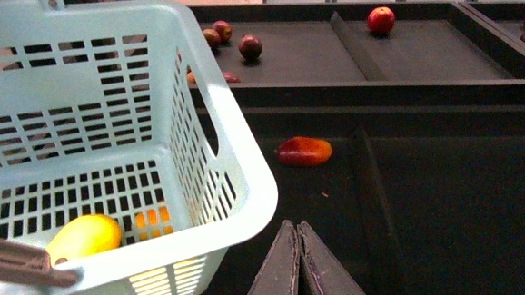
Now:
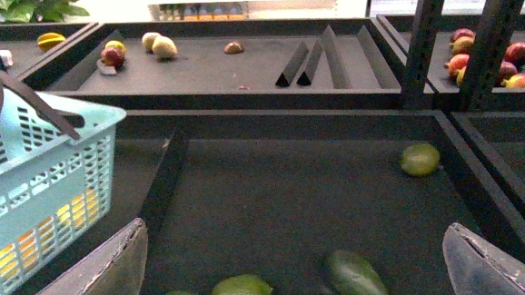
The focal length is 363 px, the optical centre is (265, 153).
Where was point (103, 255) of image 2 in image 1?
on the gripper
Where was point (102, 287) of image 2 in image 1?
on the gripper
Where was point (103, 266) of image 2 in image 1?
on the gripper
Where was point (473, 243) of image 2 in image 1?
on the gripper
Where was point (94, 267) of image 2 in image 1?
on the gripper
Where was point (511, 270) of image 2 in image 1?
on the gripper
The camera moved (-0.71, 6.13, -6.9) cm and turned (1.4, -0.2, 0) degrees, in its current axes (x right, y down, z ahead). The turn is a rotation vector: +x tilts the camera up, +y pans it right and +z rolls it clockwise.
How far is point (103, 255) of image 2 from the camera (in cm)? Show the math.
In image 1: it moves with the camera, so can't triangulate
Depth ≈ 8.0 cm
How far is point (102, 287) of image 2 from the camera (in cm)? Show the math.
In image 1: it moves with the camera, so can't triangulate
Depth ≈ 7.5 cm
